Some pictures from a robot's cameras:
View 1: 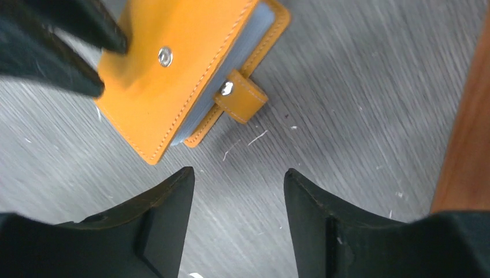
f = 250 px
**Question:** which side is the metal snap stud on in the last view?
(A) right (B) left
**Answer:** B

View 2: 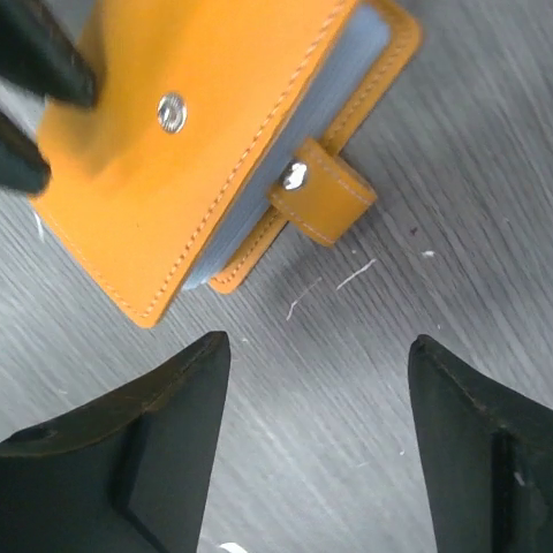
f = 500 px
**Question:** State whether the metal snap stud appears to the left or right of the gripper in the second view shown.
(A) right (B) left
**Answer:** B

